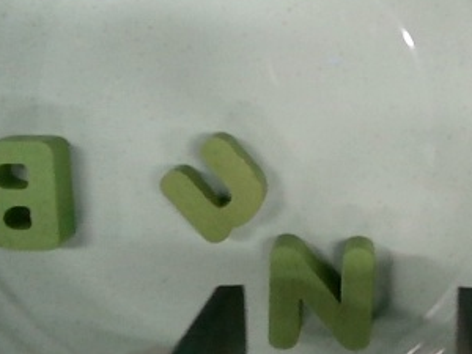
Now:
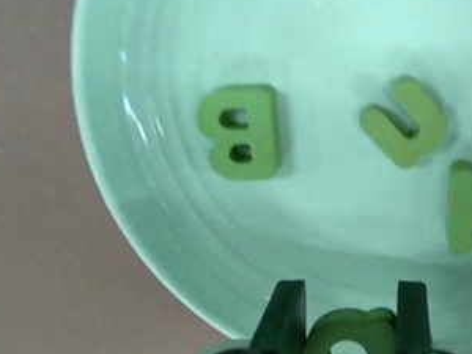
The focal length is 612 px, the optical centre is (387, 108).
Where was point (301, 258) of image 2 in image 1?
[98, 346]
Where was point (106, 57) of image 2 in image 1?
out of view
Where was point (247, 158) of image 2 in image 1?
[26, 223]
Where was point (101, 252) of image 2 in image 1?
out of view
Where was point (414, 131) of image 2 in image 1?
[225, 198]
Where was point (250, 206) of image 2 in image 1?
[36, 281]
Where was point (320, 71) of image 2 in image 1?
[122, 123]
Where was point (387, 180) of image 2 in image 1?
[201, 254]
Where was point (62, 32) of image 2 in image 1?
out of view
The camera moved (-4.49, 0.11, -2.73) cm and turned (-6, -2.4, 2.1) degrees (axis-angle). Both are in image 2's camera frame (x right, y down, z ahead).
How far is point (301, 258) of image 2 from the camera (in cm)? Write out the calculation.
Same point in image 1: (98, 346)
Lens distortion: small
With the camera's turn undone = (98, 346) rotated by (6, 2.4, -2.1) degrees = (145, 281)
Disparity in x = 145 - 301 = -156 px
Pixels from centre = 145 - 387 = -242 px
Depth = (focal length * move right - pixels from centre * move ahead) / disparity = (612 * (-4.49) - (-242) * (-2.73)) / (-156) = (-2747.88 - 660.66) / (-156) = -3408.54 / (-156) = 21.8 cm
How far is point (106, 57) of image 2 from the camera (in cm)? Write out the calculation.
Same point in image 1: out of view, so can't triangulate
Depth by eye ~ 18.2 cm
